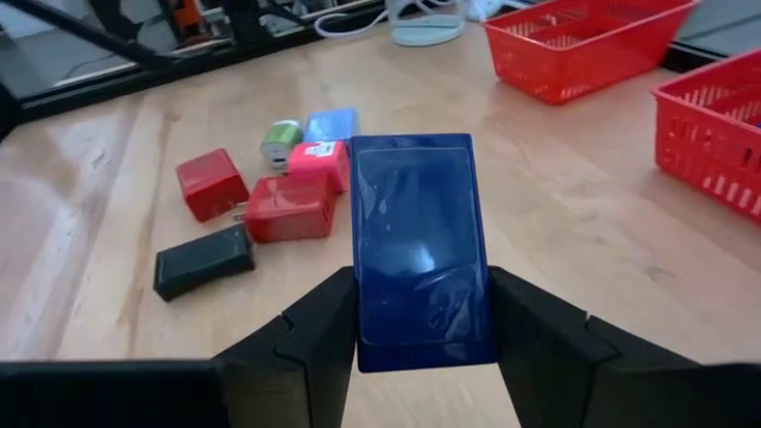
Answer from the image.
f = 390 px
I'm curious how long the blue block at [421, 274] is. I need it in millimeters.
58 mm end to end.

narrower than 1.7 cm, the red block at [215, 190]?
No.

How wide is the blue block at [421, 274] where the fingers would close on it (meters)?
Probably around 0.033 m.

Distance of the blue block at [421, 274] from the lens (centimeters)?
Roughly 9.3 cm from the viewpoint.

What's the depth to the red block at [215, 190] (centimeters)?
Around 29.2 cm.

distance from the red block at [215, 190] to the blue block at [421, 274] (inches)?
About 9.6 in, straight-line.

